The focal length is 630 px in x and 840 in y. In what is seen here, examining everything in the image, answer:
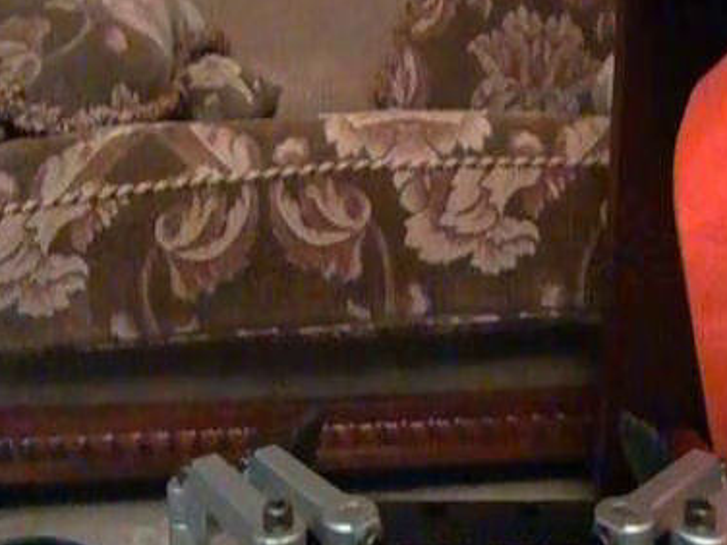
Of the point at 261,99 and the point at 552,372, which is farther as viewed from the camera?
the point at 261,99

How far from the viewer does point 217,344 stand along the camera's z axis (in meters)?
0.961

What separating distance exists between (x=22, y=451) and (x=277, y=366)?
0.387 meters

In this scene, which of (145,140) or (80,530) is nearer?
(145,140)

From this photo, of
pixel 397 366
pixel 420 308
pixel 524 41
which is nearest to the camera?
pixel 420 308

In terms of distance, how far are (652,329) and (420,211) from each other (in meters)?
0.366

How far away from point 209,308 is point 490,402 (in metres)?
0.433

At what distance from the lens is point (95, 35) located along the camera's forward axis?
101.3 cm

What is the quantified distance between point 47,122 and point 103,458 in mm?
382

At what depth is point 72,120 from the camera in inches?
37.66

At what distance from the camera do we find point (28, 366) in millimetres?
979

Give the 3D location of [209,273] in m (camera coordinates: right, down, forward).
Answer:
(-0.200, -0.001, 0.862)

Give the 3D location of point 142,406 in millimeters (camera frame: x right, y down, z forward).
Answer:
(-329, 150, 999)

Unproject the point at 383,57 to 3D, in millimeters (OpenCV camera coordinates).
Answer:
(53, -393, 1509)

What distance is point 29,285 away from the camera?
0.871 meters

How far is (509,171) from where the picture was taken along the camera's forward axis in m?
0.840

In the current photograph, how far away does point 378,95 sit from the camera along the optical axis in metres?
1.489

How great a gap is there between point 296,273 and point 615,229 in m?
0.440

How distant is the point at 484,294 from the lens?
84.3cm

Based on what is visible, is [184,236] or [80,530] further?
[80,530]

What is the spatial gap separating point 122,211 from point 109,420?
0.272 m

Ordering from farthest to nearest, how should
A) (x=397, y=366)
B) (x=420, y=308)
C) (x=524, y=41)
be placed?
(x=524, y=41) → (x=397, y=366) → (x=420, y=308)

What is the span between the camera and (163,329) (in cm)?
87.4
